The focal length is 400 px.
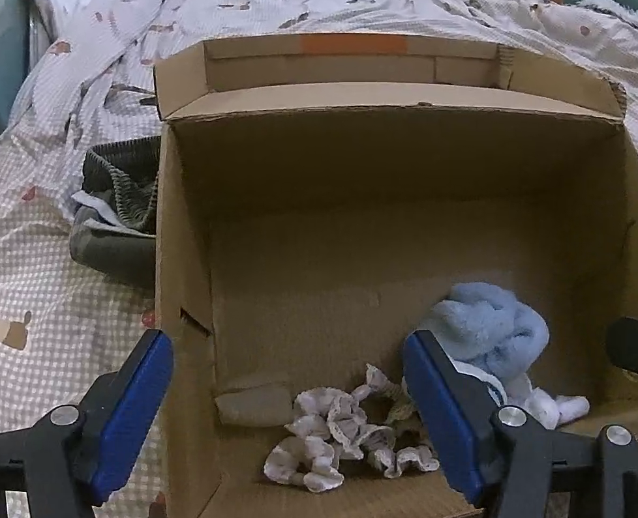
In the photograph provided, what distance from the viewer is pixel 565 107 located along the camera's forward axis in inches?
8.17

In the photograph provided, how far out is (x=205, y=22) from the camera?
2.233 feet

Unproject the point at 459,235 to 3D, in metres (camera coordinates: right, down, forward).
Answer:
(0.101, -0.016, 0.278)

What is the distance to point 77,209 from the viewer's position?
1.004 ft

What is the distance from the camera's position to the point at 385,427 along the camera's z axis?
0.213 meters

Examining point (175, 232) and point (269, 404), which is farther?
point (269, 404)

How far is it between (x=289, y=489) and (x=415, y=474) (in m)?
0.069

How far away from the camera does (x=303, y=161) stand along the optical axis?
0.216 metres

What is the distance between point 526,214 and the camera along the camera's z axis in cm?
28.8

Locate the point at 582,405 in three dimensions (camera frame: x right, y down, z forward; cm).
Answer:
(17.6, 10.0, 21.2)

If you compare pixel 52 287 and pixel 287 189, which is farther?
pixel 52 287

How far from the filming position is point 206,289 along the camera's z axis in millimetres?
236

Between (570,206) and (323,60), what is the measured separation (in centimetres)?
24.5

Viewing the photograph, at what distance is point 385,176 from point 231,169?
0.094 m

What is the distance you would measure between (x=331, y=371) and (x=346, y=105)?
0.152m

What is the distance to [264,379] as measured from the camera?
233 mm
